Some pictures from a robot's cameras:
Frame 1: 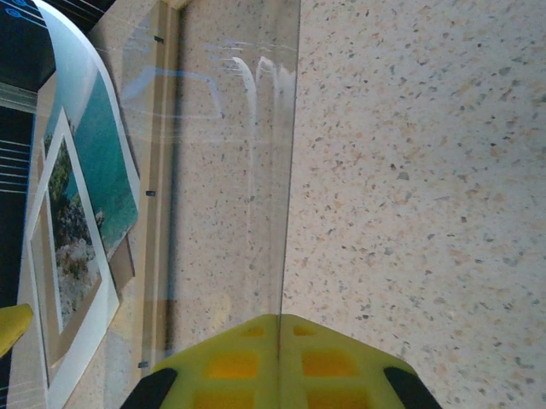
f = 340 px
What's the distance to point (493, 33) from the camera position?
Along the camera's viewing axis, point (493, 33) is 5.2 in out.

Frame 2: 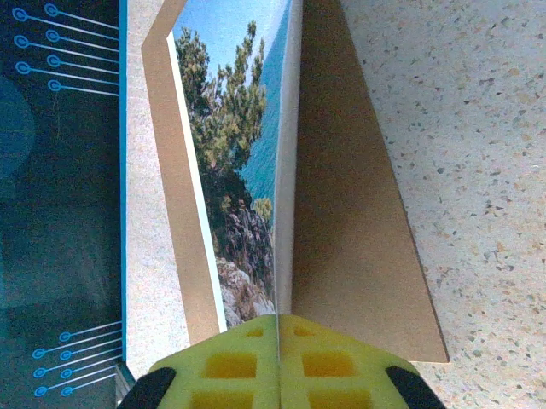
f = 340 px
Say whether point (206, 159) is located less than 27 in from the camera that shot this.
Yep.

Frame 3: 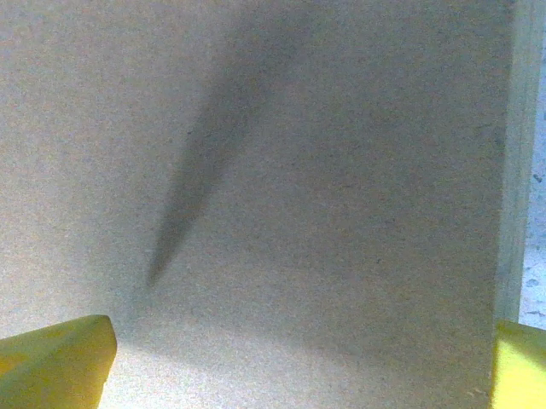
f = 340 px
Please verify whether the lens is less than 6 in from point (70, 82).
Yep.

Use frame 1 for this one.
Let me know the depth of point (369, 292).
Looking through the camera, point (369, 292) is about 6.3 in away.

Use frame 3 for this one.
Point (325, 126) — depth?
Relative to the camera, point (325, 126) sits at a depth of 3.7 in.

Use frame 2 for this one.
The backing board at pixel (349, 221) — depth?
As far as I can tell, the backing board at pixel (349, 221) is 8.2 in from the camera.

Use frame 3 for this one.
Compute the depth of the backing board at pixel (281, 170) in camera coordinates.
The picture puts the backing board at pixel (281, 170) at a depth of 3.8 in.

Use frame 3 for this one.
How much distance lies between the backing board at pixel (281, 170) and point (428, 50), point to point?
As the crow flies, the backing board at pixel (281, 170) to point (428, 50) is 2.0 in.

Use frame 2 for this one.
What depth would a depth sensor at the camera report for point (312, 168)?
The depth of point (312, 168) is 9.1 in.

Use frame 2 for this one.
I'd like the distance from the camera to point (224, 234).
Point (224, 234) has a depth from the camera of 12.5 in.

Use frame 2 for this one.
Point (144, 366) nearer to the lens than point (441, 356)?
Nope.

